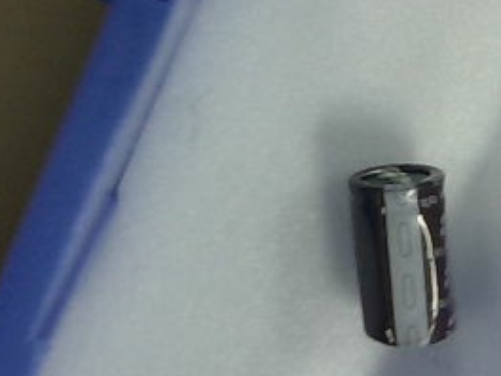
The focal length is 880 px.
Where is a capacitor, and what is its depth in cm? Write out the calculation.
Pixel: (395, 198)
Edges: (395, 166), (407, 344)
Size in the image = √((407 - 395)² + (344 - 166)²) = 178 px
Real size ≈ 5.7 cm
Distance = focal length × real size / size in the image = 880 × 5.7 / 178 = 28.2 cm
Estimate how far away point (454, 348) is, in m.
0.314
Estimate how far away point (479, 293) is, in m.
0.312
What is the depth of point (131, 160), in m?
0.296
